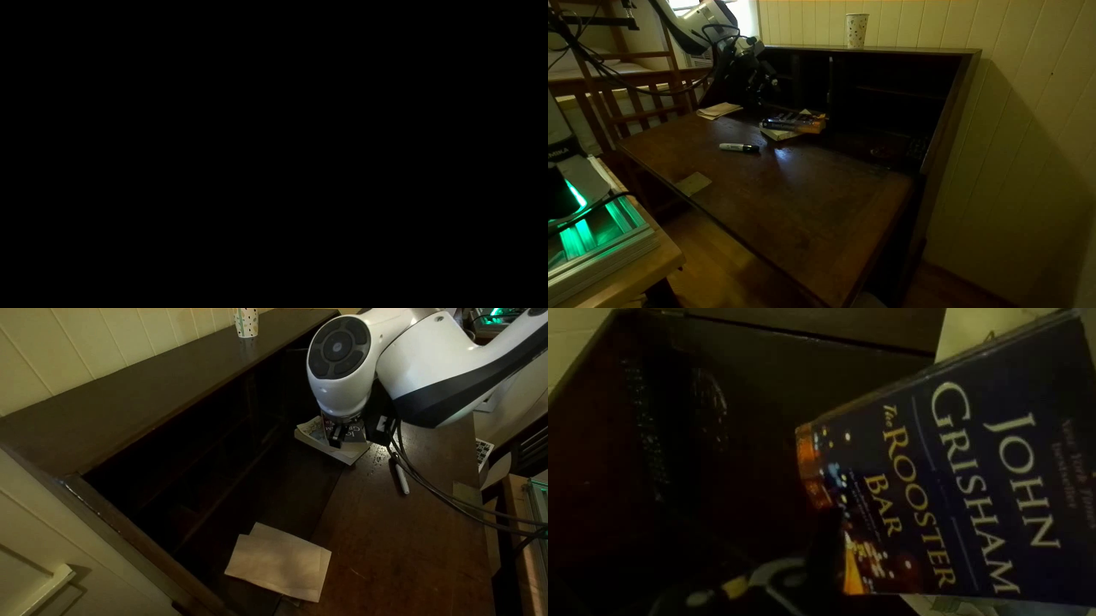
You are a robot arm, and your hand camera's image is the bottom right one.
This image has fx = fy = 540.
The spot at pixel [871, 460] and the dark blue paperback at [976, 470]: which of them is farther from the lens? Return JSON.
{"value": "spot at pixel [871, 460]"}
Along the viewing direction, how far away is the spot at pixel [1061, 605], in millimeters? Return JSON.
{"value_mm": 235}
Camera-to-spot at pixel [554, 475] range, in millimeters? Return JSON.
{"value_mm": 561}
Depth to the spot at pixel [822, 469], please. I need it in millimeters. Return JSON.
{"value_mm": 303}
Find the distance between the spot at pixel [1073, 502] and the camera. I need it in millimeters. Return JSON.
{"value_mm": 182}
